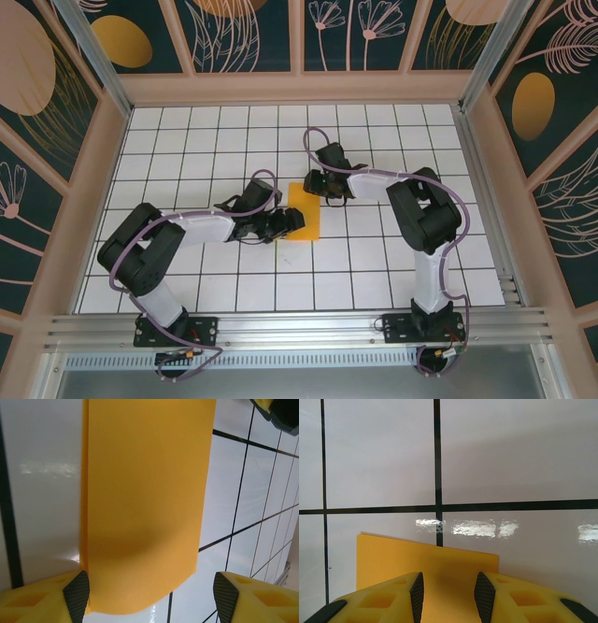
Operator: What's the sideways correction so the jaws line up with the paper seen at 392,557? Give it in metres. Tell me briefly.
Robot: 0.037 m left or so.
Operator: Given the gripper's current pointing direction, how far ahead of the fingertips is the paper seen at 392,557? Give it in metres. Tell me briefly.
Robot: About 0.022 m along the axis.
